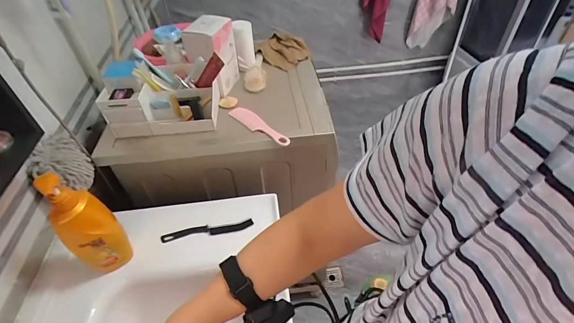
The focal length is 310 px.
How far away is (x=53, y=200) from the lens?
1.672ft

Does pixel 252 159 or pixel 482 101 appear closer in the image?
pixel 482 101

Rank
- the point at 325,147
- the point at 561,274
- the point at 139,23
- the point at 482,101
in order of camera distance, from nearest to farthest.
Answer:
the point at 561,274 → the point at 482,101 → the point at 325,147 → the point at 139,23

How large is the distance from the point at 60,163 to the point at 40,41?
0.330m

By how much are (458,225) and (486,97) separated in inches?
3.29

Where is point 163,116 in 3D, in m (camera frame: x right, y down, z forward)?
(-0.309, -0.113, 0.773)

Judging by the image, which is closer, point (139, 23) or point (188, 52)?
point (188, 52)

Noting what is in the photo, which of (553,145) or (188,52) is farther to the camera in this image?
(188,52)

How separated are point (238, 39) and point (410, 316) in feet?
2.606

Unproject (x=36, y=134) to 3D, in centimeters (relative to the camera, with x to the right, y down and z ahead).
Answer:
(-44.0, -4.8, 54.4)

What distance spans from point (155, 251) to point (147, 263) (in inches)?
1.18

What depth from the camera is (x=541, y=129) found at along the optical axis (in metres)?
0.171

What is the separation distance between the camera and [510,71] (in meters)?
0.188

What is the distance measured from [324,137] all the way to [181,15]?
125.8cm

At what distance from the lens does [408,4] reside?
5.871 ft

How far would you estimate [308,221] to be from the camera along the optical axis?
0.371 metres

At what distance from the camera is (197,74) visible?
79.6cm

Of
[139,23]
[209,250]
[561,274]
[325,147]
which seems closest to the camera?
[561,274]

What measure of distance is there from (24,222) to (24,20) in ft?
1.442

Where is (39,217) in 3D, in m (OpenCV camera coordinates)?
(-0.518, 0.118, 0.647)

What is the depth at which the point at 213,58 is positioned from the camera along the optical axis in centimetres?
72.0

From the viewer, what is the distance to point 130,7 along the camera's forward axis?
47.44 inches

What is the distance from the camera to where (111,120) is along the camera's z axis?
725 millimetres
